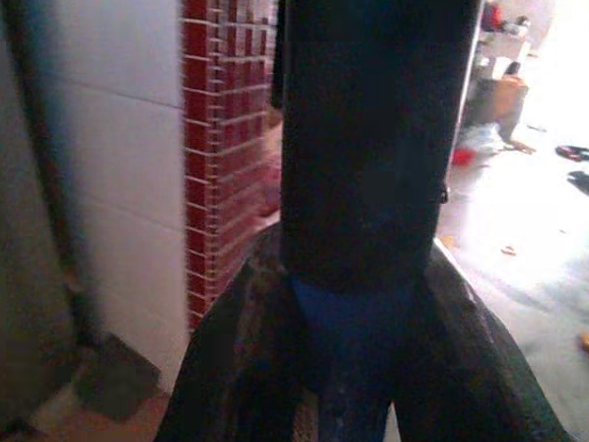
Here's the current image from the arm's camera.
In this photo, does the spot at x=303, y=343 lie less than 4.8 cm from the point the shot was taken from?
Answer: no
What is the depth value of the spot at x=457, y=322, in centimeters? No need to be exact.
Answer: 6 cm
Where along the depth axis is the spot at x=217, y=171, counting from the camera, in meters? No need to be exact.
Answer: 0.68 m
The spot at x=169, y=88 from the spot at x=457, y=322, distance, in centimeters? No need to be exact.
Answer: 65 cm
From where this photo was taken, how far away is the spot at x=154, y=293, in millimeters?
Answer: 881 mm
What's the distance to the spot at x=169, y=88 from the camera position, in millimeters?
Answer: 635 mm
